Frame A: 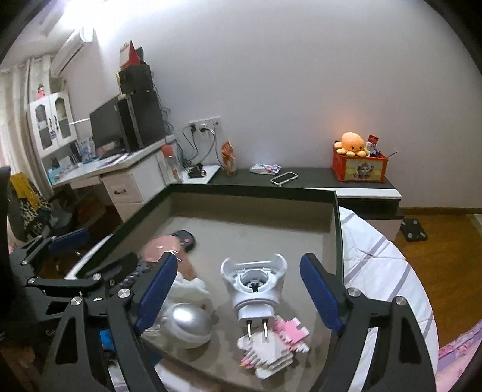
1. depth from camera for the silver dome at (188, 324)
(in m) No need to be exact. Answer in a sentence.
In this image, the depth of the silver dome at (188, 324) is roughly 0.12 meters.
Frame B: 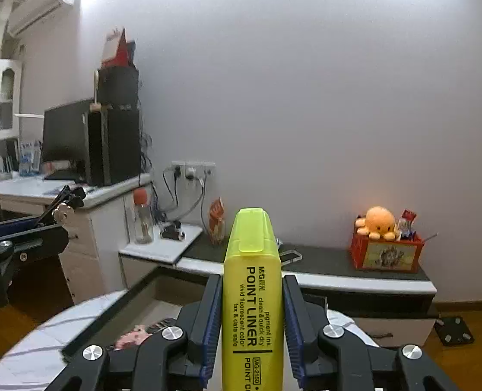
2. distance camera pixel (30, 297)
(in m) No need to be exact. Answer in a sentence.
Pixel (30, 297) sits 1.30 meters from the camera.
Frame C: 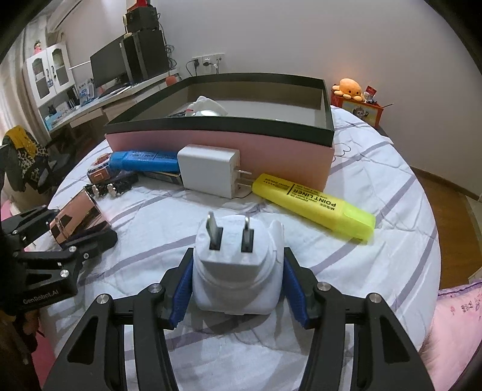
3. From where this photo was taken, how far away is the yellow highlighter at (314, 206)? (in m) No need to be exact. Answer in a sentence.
As far as I can tell, the yellow highlighter at (314, 206) is 0.12 meters from the camera.
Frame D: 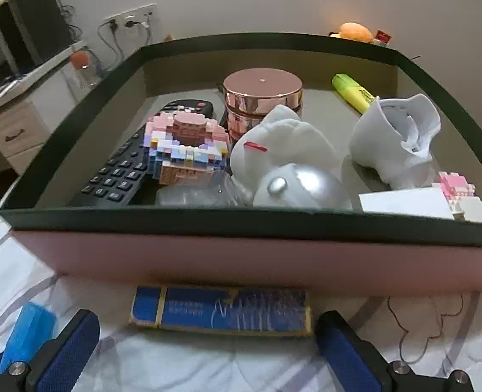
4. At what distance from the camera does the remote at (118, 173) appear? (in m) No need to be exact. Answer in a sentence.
Along the camera's viewing axis, the remote at (118, 173) is 0.15 meters out.
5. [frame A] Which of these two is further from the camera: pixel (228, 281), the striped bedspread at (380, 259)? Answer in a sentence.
Comparing pixel (228, 281) with the striped bedspread at (380, 259), the object at greater depth is the striped bedspread at (380, 259).
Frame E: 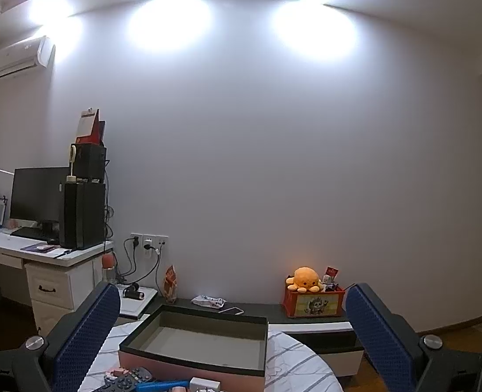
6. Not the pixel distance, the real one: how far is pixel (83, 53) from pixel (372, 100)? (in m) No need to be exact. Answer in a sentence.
The distance of pixel (83, 53) from pixel (372, 100) is about 2.13 meters.
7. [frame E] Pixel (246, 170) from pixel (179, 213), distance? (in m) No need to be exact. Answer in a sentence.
Between pixel (246, 170) and pixel (179, 213), the distance is 0.47 meters.
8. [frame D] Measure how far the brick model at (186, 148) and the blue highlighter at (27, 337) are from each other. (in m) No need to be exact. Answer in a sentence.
The distance of the brick model at (186, 148) from the blue highlighter at (27, 337) is about 0.13 meters.
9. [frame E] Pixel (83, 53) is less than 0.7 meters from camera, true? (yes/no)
no
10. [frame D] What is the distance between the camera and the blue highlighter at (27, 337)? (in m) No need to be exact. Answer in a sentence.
The blue highlighter at (27, 337) has a depth from the camera of 0.08 meters.
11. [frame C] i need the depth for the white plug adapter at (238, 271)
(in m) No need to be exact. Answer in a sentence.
The white plug adapter at (238, 271) appears at a camera distance of 0.07 meters.
